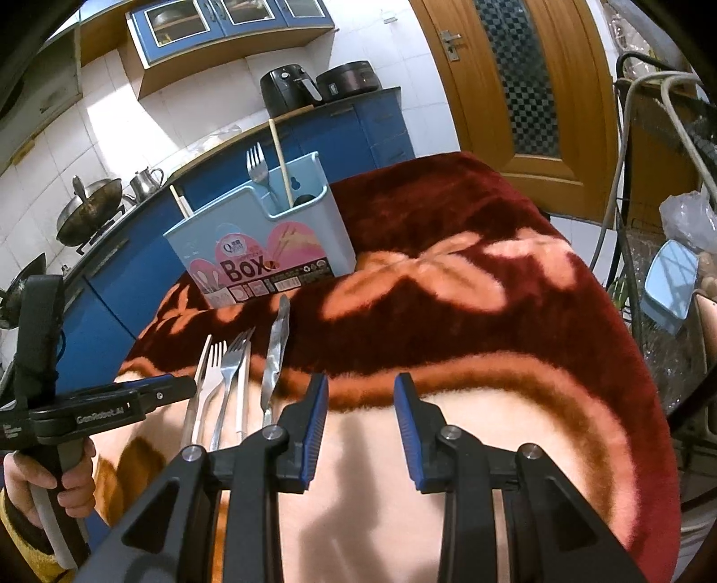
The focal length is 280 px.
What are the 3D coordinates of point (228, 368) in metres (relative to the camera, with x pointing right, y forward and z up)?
(-0.105, 0.200, -0.046)

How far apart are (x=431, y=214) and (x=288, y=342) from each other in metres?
0.198

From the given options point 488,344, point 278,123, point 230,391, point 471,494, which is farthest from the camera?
point 278,123

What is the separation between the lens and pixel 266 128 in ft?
2.450

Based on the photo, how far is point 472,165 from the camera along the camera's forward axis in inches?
13.04

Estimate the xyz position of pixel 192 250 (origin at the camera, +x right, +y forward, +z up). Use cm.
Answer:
(-18.0, 25.3, 6.5)

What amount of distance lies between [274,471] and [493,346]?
0.130m

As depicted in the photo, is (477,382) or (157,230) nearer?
(477,382)

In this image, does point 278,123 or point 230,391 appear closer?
point 230,391

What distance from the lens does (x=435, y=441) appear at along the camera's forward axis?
77 mm

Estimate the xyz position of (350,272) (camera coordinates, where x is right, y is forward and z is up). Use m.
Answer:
(-0.009, 0.271, 0.038)

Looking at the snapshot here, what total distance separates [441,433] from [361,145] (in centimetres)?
130.8

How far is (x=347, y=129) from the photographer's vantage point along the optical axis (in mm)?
1023

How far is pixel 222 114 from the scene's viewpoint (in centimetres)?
99.9

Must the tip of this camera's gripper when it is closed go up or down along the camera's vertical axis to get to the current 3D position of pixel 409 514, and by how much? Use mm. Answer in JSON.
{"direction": "down", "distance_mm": 55}

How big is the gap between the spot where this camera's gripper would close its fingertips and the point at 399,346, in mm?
49

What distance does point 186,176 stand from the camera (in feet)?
2.043

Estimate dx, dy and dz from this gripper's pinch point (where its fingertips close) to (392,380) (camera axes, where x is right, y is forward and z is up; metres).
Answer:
(0.018, 0.024, -0.003)

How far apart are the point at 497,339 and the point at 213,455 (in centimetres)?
15.1

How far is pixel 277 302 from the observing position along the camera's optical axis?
258 mm

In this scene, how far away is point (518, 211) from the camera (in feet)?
0.771

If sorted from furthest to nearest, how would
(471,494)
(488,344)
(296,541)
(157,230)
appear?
(157,230), (488,344), (296,541), (471,494)

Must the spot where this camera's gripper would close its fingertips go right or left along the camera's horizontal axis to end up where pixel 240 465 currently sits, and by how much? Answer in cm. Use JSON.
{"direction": "left", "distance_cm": 3.4}

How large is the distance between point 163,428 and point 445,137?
1.632m

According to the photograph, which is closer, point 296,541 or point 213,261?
point 296,541

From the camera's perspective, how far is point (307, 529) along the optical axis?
0.341 ft

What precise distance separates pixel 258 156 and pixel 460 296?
25.0 centimetres
